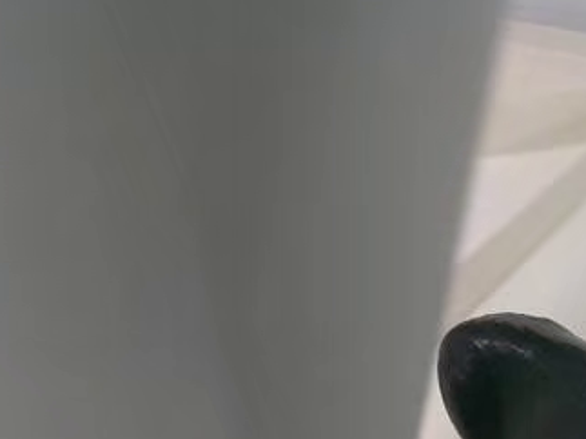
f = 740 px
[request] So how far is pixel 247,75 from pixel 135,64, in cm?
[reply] 0.7 centimetres.
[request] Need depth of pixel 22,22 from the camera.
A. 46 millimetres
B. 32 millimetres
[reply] A.
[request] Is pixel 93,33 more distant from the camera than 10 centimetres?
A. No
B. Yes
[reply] A.
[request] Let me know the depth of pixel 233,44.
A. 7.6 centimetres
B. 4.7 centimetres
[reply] B.
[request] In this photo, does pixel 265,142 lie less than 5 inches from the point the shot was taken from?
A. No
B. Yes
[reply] B.
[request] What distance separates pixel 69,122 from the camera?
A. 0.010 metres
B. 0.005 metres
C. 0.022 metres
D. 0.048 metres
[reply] D.
